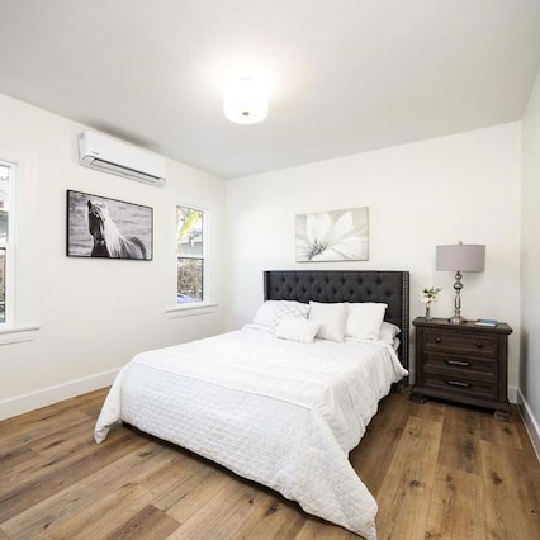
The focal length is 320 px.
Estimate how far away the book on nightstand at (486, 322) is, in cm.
279.4
